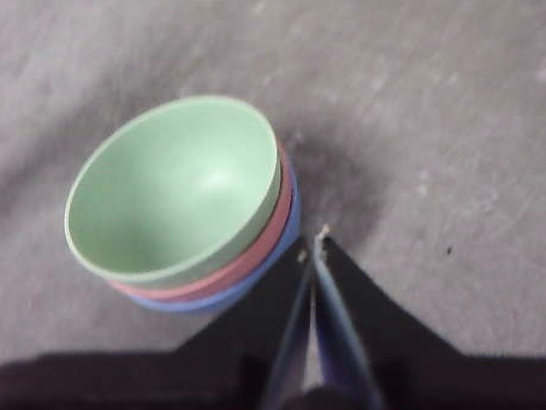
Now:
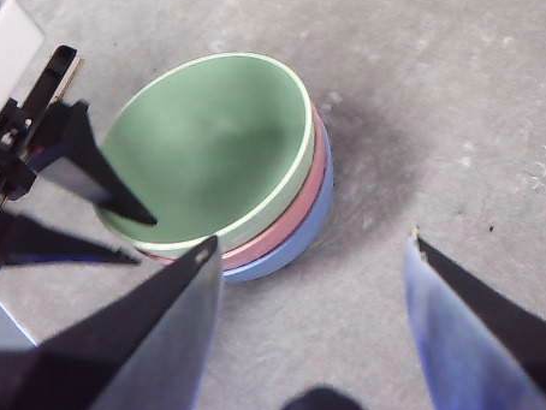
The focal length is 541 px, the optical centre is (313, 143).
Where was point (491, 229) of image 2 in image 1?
[449, 251]
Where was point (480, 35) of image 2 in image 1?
[429, 75]
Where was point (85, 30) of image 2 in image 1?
[55, 84]
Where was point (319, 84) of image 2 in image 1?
[283, 125]
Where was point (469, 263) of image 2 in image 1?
[431, 285]
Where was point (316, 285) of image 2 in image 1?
hidden
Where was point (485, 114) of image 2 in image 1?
[438, 146]
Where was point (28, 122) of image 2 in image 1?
moved
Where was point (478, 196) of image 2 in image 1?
[435, 221]
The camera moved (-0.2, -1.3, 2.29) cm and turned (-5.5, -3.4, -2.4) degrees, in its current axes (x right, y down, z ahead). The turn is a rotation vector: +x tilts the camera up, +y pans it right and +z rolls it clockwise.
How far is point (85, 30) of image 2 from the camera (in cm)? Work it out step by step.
Match in image 1: (55, 84)
Lens distortion: small
With the camera's turn undone = (55, 84) rotated by (5.5, 3.4, 2.4) degrees = (93, 23)
Disparity in x = 93 - 85 = 8 px, too small to triangulate
Depth ~ 60.8 cm
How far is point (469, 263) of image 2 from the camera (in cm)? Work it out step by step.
Match in image 1: (431, 285)
Lens distortion: small
With the camera's turn undone = (431, 285) rotated by (5.5, 3.4, 2.4) degrees = (457, 238)
Disparity in y = 238 - 263 = -25 px
Pixels from centre = 238 - 143 = 95 px
Depth = (focal length * move down - pixels from centre * move ahead) / disparity = (541 * (-1.3) - 95 * 2.29) / (-25) = (-703.3 - 217.55) / (-25) = -920.85 / (-25) = 36.8 cm
